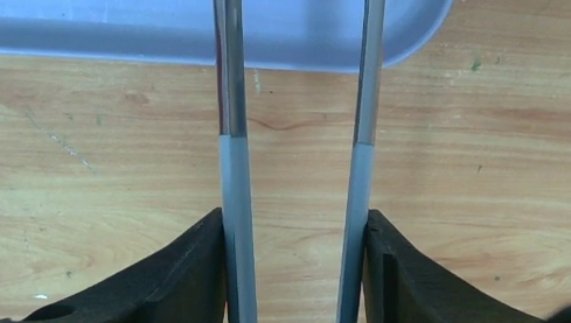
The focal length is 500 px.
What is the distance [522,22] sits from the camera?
0.195 m

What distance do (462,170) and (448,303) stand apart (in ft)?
0.559

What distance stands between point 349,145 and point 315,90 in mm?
32

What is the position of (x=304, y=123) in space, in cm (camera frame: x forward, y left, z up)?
(22.1, -0.9, 1.7)

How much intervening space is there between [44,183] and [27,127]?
0.030 metres

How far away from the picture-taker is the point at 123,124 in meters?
0.221

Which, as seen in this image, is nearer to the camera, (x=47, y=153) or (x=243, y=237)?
(x=243, y=237)

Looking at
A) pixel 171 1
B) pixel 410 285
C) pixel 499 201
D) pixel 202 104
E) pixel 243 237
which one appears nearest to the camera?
pixel 410 285

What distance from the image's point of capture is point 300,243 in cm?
26.2

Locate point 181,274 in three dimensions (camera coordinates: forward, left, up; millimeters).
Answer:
(94, 19, -21)

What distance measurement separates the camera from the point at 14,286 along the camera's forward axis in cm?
27.8

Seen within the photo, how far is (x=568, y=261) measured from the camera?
272mm

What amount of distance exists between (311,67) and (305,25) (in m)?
0.017

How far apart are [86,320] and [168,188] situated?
17.3 centimetres

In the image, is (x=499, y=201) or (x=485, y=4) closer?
(x=485, y=4)

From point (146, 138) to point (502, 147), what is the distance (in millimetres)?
163

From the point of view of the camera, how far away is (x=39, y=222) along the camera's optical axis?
0.828 ft

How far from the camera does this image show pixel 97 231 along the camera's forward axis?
0.841 ft

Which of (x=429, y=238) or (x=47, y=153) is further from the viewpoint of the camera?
(x=429, y=238)

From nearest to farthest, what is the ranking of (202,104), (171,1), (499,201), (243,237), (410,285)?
1. (410,285)
2. (243,237)
3. (171,1)
4. (202,104)
5. (499,201)

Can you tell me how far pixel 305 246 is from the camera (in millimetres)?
263

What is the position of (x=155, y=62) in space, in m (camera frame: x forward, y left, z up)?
(0.189, 0.048, 0.037)

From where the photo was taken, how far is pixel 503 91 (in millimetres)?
213
